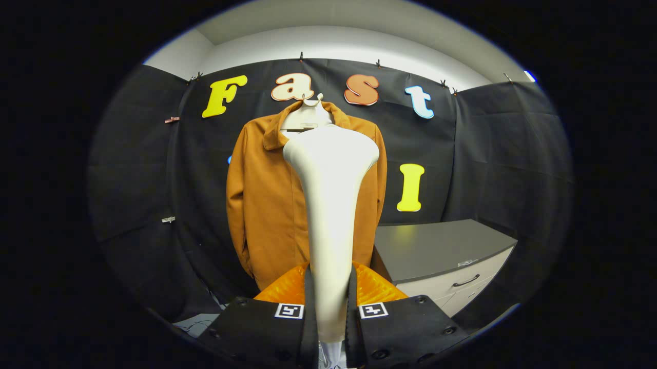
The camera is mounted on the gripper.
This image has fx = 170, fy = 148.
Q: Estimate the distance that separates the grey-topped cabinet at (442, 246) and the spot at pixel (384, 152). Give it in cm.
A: 34.8
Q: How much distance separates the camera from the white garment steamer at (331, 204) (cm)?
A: 11.5
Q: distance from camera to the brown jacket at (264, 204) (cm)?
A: 39.4
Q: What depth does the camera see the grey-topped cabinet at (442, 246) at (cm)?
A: 37.7
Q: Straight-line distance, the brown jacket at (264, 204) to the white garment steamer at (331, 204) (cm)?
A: 32.8
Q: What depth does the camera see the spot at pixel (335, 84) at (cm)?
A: 74.5
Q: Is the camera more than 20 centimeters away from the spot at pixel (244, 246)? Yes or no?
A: Yes
